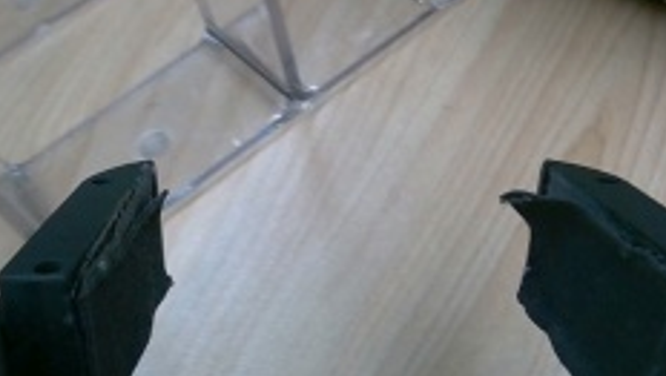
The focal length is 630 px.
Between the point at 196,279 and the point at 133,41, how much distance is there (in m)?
0.099

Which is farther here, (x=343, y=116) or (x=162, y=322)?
(x=343, y=116)

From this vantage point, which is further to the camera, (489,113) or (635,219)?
(489,113)

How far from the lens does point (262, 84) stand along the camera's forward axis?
0.195m

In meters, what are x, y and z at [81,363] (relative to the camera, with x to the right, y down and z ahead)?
(-0.029, 0.020, 0.070)

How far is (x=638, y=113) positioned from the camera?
171mm

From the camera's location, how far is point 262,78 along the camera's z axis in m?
0.196

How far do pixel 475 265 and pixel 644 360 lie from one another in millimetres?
74

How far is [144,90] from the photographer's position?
0.201 metres

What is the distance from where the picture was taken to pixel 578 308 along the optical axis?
0.305 ft

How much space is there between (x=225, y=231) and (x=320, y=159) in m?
0.033

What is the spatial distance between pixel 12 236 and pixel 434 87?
5.11 inches

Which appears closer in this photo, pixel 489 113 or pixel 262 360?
pixel 262 360

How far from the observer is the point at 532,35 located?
0.629ft

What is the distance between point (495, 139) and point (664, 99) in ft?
0.153

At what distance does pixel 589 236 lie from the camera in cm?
8.9

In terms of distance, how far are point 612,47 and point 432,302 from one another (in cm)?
9.6

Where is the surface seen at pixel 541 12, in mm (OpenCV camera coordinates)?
(63, -53, 196)

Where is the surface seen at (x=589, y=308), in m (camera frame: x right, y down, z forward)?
(0.037, 0.017, 0.090)

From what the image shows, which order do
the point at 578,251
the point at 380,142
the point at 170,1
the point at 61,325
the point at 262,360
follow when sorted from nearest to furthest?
the point at 61,325 → the point at 578,251 → the point at 262,360 → the point at 380,142 → the point at 170,1

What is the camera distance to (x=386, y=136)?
0.581 ft

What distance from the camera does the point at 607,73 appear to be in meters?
0.180

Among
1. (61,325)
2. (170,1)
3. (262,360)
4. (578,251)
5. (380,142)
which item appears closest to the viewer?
(61,325)
